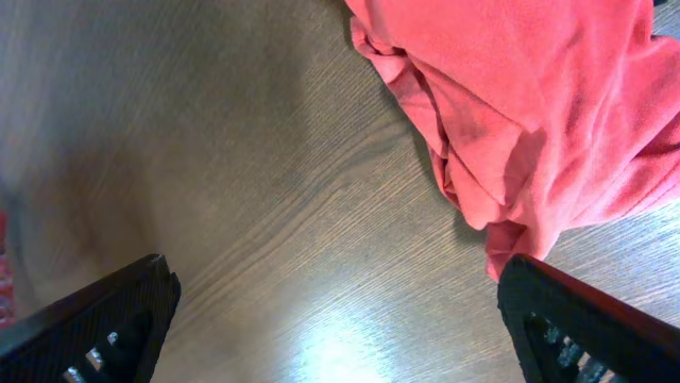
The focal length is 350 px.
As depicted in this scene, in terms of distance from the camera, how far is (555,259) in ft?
0.785

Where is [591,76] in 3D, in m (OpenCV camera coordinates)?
(0.122, -0.055, 0.164)

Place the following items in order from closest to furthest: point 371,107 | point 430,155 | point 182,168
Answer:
point 430,155 → point 371,107 → point 182,168

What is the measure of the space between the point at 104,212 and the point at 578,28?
1.467 ft

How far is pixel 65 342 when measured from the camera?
6.2 cm

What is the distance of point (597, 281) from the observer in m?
0.235

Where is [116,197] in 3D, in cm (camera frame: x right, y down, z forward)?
(-23.8, 0.7, 36.9)

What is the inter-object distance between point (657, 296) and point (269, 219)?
0.945ft

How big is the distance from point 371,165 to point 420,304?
125 millimetres

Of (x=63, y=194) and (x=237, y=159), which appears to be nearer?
(x=237, y=159)

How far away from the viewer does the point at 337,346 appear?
0.334 m

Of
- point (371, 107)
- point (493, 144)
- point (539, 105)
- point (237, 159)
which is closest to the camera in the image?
point (539, 105)

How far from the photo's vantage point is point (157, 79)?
300 mm

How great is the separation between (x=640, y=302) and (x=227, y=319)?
360 millimetres

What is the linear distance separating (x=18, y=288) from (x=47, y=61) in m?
0.376

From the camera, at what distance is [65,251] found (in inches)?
17.19

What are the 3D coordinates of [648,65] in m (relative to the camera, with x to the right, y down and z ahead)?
(0.152, -0.061, 0.167)

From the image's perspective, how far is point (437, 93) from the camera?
198mm

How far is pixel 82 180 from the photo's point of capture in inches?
14.90

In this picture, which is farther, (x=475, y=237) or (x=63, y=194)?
(x=63, y=194)

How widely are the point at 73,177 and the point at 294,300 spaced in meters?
0.285

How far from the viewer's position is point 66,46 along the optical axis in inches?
12.67

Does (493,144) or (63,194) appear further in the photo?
(63,194)
